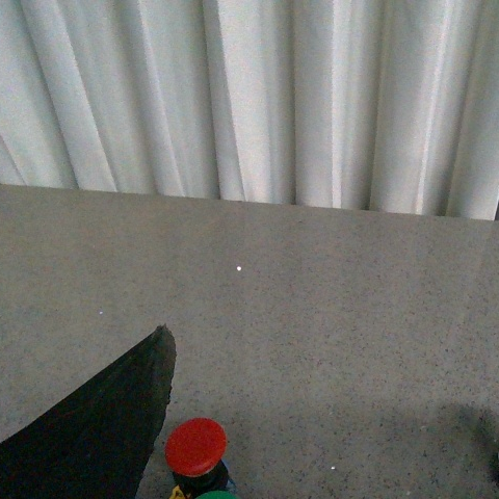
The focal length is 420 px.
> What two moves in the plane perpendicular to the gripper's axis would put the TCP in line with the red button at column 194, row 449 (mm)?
left by 76 mm and down by 165 mm
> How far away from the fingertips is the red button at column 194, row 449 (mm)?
201 mm
